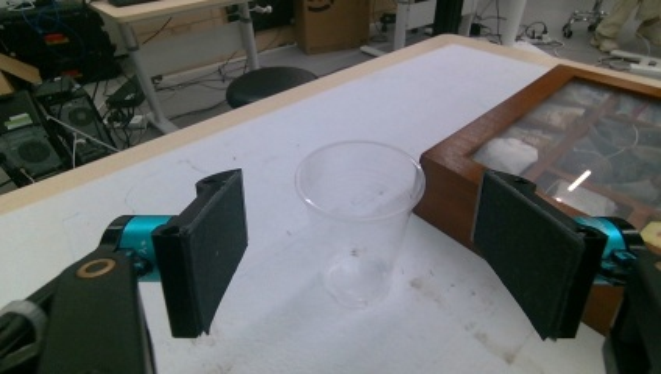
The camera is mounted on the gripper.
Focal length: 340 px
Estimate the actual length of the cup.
It comes to about 9.5 cm.
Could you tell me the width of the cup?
I'd estimate 5.5 cm.
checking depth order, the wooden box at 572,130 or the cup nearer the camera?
The closer one is the cup.
